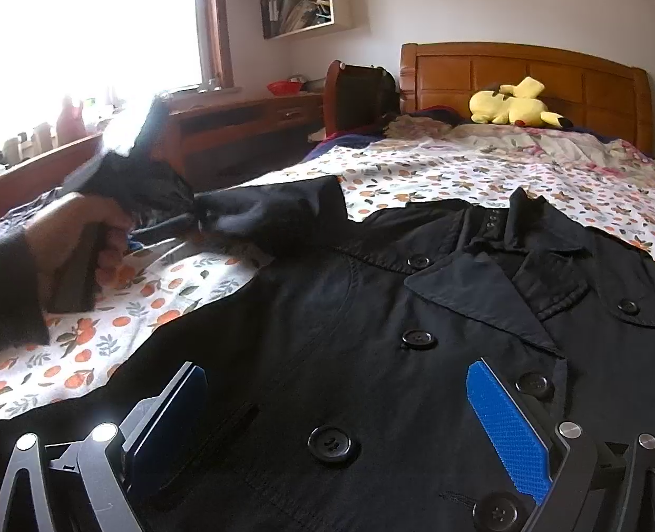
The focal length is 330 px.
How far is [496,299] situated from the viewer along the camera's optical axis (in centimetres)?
25.4

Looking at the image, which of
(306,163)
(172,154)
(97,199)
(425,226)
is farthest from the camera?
(172,154)

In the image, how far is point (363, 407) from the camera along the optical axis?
0.580ft

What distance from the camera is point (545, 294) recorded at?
0.254 meters

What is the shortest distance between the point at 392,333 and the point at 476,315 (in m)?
0.072

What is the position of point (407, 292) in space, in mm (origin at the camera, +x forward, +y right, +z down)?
(282, 71, 23)

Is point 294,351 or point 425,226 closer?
point 294,351

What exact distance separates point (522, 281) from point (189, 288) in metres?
0.353

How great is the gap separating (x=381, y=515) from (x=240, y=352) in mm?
153

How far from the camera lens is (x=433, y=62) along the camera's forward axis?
151.8 cm

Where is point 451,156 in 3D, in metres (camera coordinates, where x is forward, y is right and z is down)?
(0.845, 0.354, -0.315)

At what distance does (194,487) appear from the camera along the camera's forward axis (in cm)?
13.0

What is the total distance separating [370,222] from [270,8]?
85.55 inches

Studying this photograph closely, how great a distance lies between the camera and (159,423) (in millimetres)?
74

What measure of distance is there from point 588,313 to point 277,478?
0.916 feet

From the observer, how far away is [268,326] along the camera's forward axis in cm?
25.5

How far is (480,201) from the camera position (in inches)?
20.82

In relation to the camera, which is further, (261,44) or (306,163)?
(261,44)

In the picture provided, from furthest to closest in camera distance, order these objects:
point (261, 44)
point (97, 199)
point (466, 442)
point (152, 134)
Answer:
point (261, 44)
point (152, 134)
point (97, 199)
point (466, 442)

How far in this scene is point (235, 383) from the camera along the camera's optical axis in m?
0.200

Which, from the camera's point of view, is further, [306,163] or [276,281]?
[306,163]

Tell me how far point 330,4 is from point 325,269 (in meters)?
1.997

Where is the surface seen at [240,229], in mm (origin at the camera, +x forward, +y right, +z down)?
(356, -99, -41)
